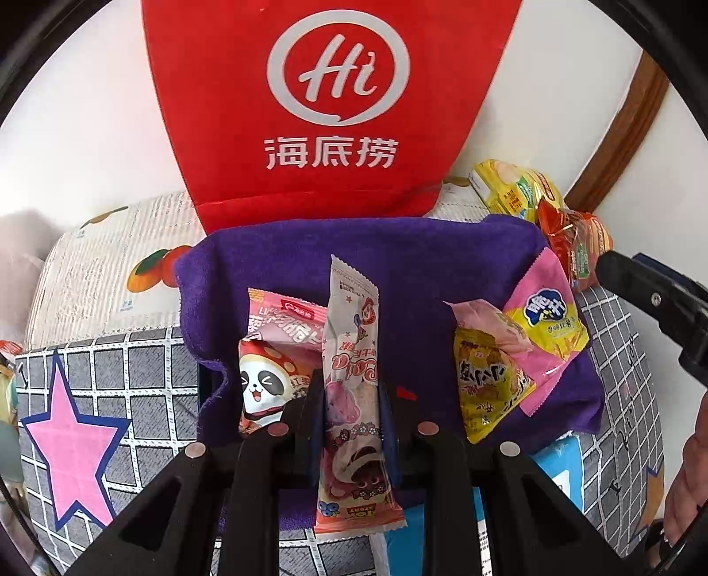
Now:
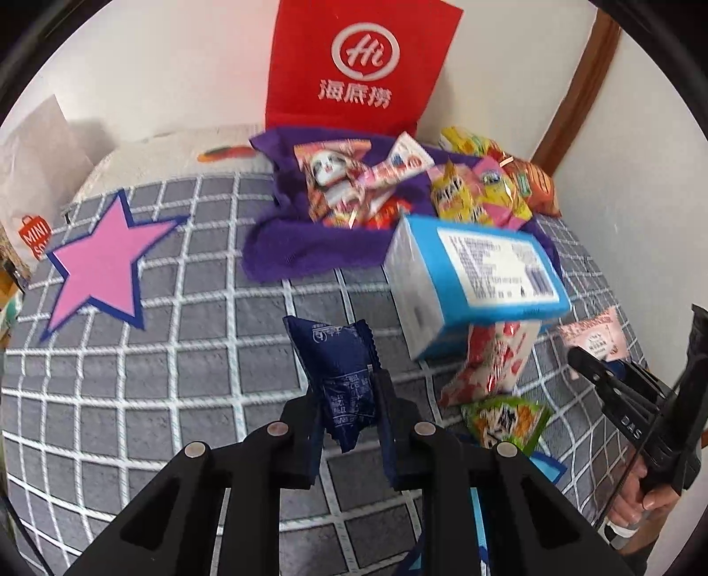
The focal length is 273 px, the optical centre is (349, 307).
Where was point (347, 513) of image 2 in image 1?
out of view
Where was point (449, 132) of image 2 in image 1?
[486, 170]
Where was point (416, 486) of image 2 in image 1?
on the gripper
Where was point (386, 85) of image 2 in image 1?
[386, 131]
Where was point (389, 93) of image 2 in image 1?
[393, 143]
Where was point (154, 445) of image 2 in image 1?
out of view
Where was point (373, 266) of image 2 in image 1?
hidden
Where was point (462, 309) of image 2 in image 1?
out of view
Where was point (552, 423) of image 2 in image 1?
out of view
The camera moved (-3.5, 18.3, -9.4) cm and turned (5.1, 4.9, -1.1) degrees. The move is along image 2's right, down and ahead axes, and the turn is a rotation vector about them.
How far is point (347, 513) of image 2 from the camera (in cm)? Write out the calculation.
In image 1: out of view, so can't triangulate
Estimated depth ~ 12.0 cm
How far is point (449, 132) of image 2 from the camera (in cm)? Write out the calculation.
In image 1: (486, 170)
Lens distortion: too large to triangulate
Estimated depth ~ 41.3 cm
